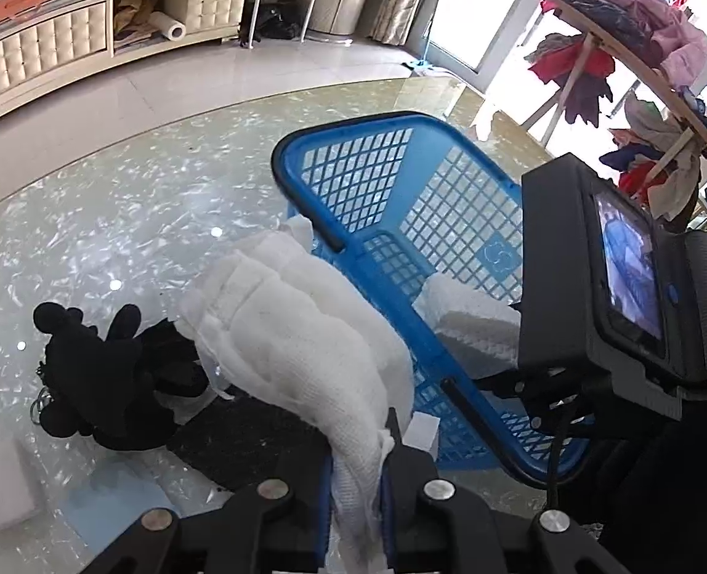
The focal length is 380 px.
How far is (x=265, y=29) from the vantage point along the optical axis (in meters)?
1.400

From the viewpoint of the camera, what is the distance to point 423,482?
78 mm

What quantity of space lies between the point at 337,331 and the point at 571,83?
39.12 inches

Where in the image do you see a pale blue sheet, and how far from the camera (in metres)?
[114, 505], 0.182 metres

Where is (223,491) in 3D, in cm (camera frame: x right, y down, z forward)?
(-8.8, 13.5, 21.5)

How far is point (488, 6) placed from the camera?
1418mm

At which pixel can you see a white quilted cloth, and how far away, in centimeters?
(300, 328), 10.5 centimeters

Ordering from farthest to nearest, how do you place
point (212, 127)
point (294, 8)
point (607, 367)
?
point (294, 8), point (212, 127), point (607, 367)

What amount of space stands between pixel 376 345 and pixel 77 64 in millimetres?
1508

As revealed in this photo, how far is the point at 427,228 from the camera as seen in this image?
0.341m

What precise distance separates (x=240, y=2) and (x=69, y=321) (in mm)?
1596

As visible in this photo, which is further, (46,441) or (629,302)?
(46,441)

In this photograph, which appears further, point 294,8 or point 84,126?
point 294,8

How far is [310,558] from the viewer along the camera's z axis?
0.193 ft

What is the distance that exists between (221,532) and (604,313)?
0.382ft

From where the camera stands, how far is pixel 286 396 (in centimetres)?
9.7

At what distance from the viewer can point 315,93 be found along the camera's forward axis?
1.631ft

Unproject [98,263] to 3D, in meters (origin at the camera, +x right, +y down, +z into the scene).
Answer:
(-0.222, -0.024, 0.275)

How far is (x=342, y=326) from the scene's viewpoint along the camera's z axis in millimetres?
108
